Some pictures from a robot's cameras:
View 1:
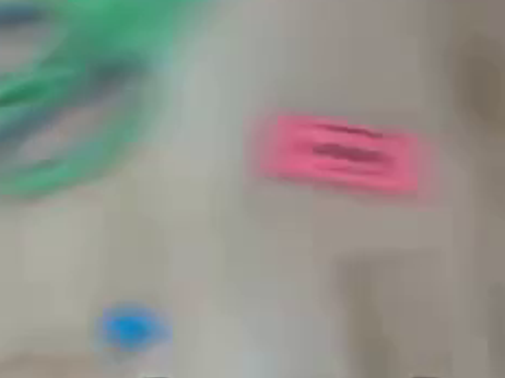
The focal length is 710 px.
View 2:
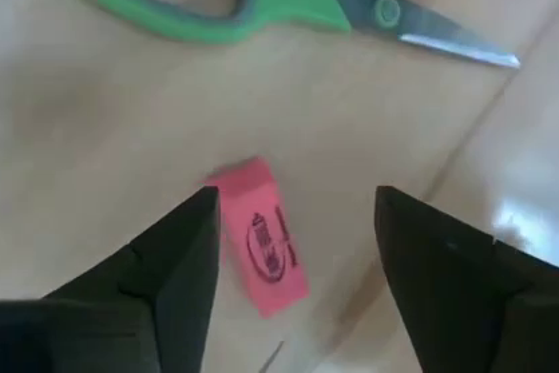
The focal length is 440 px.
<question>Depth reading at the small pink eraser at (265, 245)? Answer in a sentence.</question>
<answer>That's 0.142 m.</answer>
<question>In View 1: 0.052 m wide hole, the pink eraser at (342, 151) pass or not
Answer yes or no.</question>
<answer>yes</answer>
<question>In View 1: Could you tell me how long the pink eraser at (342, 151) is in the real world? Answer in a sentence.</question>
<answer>It comes to about 0.054 m.</answer>
